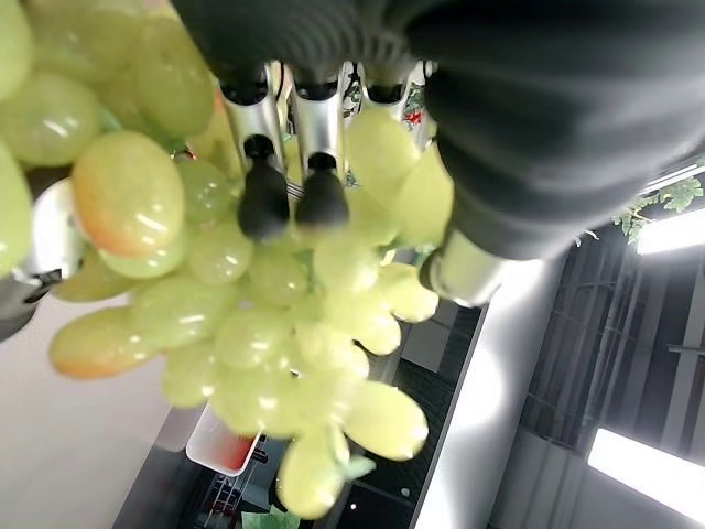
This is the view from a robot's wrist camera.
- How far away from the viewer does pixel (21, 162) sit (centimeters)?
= 9.3
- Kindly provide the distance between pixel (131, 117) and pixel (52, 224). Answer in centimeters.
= 4.4
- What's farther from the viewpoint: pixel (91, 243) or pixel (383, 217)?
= pixel (383, 217)
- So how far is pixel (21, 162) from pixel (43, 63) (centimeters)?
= 2.8
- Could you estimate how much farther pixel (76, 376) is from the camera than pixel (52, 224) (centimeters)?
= 3.8
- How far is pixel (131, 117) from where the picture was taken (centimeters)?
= 11.3
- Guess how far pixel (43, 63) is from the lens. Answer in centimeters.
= 9.2
